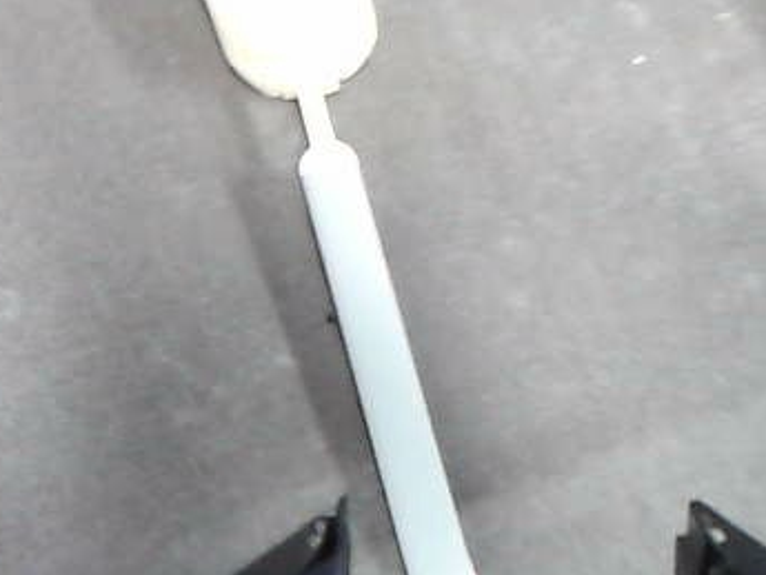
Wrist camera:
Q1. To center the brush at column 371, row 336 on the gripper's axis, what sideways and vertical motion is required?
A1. Left 4.4 cm and down 3.7 cm.

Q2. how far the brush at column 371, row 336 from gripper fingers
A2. 18.5 cm.

